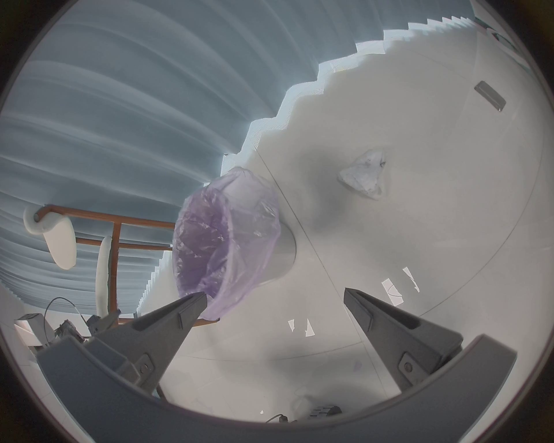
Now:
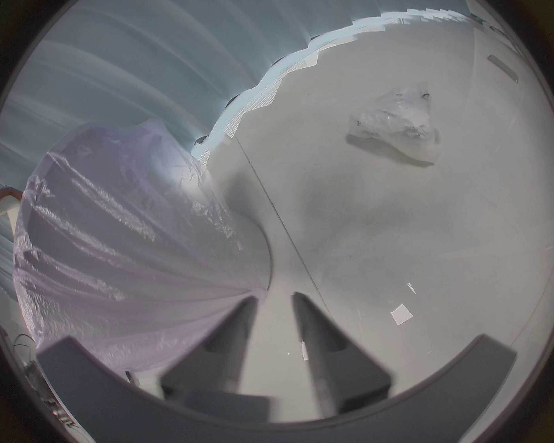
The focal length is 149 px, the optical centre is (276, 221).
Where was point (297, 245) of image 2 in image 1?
[309, 237]
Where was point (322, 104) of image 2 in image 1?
[325, 149]
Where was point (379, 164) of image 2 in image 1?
[352, 198]
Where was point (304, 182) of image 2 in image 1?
[313, 203]
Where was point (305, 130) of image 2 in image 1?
[314, 168]
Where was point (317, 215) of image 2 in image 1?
[319, 222]
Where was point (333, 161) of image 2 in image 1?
[329, 193]
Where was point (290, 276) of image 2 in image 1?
[306, 252]
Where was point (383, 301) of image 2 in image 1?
[349, 264]
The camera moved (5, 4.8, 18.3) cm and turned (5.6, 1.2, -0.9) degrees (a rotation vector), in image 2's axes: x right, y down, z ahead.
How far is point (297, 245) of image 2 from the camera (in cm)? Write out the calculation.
Same point in image 1: (309, 237)
Lens distortion: small
With the camera's turn undone = (309, 237) rotated by (-5.6, -1.2, 0.9) degrees = (306, 252)
Shift in x = 306 - 297 = 9 px, too small to triangulate
Estimated depth: about 18.9 cm
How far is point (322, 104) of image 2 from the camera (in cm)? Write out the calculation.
Same point in image 1: (325, 149)
Lens distortion: too large to triangulate
Estimated depth: about 21.8 cm
